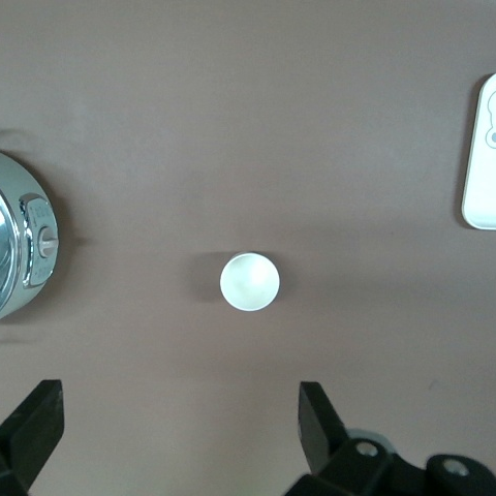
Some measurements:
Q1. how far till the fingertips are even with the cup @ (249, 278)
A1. 37.6 cm

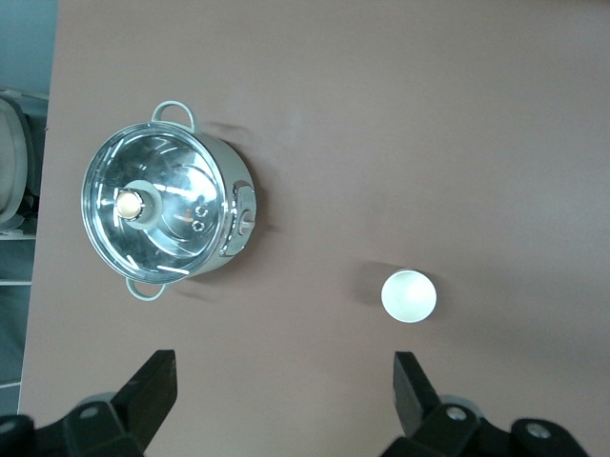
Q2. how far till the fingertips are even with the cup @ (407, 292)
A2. 38.3 cm

